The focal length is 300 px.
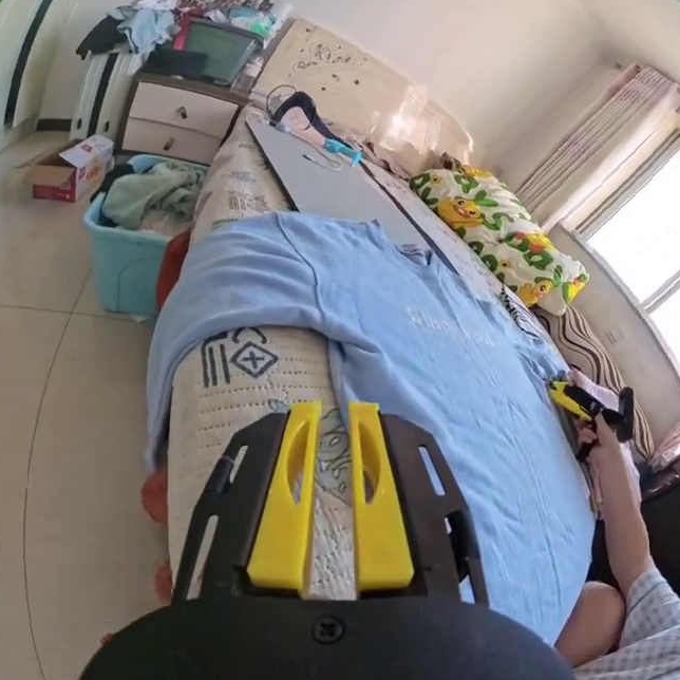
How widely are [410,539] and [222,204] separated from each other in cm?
51.0

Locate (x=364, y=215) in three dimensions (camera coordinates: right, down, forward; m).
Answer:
(0.059, -0.296, 0.682)

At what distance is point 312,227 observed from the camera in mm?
430

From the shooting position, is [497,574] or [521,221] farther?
[521,221]

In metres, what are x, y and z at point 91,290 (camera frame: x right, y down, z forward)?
(-0.740, -0.184, 0.707)

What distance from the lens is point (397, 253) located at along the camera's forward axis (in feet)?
1.86

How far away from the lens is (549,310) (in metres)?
1.45

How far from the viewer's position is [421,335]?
1.294 ft

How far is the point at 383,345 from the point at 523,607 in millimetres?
321

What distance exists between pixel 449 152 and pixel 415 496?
2.77 meters

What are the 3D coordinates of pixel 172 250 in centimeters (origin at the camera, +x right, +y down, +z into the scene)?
(-35.7, -20.6, 57.8)

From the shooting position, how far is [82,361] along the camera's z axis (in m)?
0.57

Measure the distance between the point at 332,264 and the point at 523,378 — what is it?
0.45 m

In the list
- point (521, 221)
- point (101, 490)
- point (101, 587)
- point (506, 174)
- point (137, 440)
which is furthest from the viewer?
point (506, 174)

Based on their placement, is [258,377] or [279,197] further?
[279,197]

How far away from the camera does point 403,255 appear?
607 millimetres

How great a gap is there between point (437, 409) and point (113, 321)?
847mm

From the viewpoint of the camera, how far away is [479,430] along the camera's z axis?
0.32m

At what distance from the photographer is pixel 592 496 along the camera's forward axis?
50.4cm

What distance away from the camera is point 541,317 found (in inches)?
60.61

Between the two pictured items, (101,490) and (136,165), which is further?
(136,165)

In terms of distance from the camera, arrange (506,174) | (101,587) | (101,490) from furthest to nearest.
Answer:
1. (506,174)
2. (101,490)
3. (101,587)

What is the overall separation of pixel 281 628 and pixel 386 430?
0.07m
